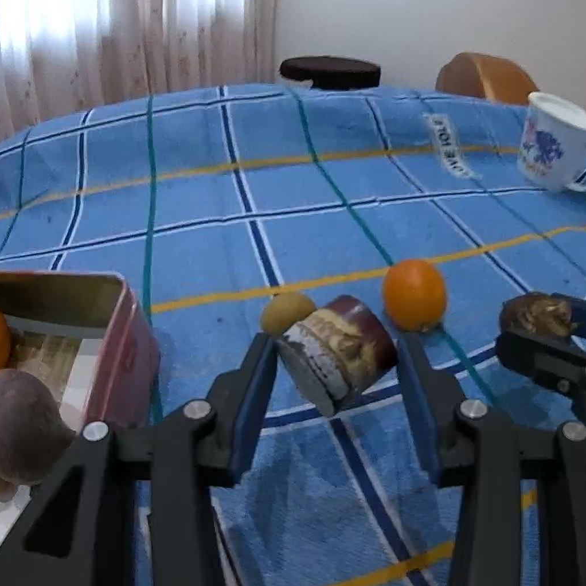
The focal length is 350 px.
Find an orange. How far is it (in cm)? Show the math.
Pixel: (414, 292)
Edge pixels: (382, 295), (446, 295)
Size in pixels = 446 − 382 = 64 px
Actual size ≈ 3.5 cm
Depth = focal length × actual size ÷ size in pixels = 350 × 3.5 ÷ 64 = 19.1 cm
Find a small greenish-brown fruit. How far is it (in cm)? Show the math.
Pixel: (289, 308)
Edge pixels: (261, 328), (305, 295)
Size in pixels = √((305 − 261)² + (328 − 295)²) = 55 px
Actual size ≈ 2.7 cm
Depth = focal length × actual size ÷ size in pixels = 350 × 2.7 ÷ 55 = 17.2 cm
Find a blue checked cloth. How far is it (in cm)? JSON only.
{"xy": [258, 171], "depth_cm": 30.8}
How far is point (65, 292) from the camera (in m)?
0.14
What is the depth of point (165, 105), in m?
0.30
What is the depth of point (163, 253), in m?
0.22
